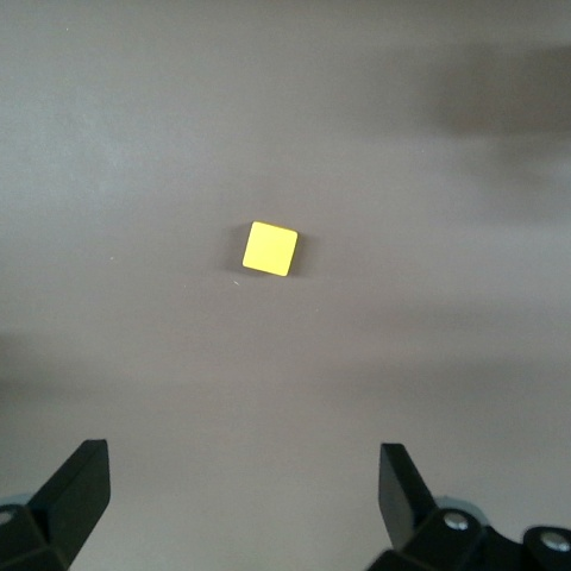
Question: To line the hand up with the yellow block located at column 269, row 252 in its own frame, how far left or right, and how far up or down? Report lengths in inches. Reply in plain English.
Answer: To center the yellow block located at column 269, row 252 on the tool axis, the gripper moves 0.1in right and 2.3in up.

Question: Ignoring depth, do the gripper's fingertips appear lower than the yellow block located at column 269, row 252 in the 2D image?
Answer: Yes.

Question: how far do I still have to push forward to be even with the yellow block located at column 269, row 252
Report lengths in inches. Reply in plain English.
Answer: The fingertips would draw level with the yellow block located at column 269, row 252 after a forward move of 13.5in.

